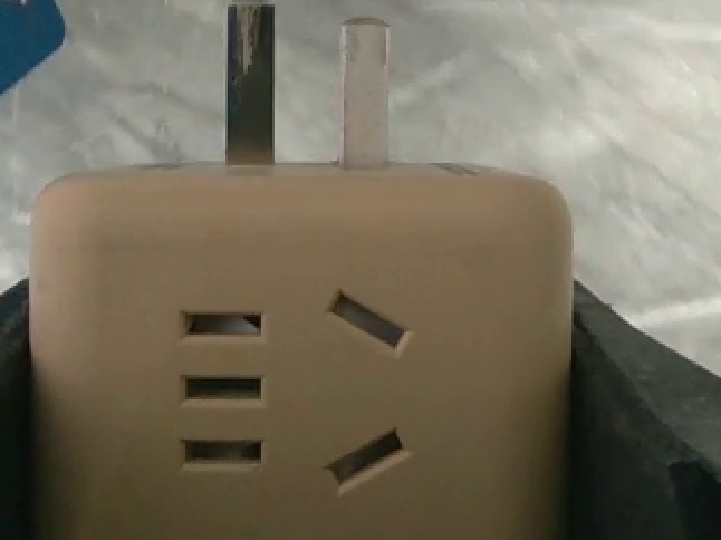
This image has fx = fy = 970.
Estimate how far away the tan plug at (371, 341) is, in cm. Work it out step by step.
True span ≈ 5.5 cm
Endpoints: (32, 341), (570, 341)
Span in pixels = 570 - 32 = 538 px
Depth = focal length × true span / span in pixels = 970 × 5.5 / 538 = 9.9 cm
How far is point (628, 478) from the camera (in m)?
0.089
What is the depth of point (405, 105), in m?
0.215
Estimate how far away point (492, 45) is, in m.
0.199
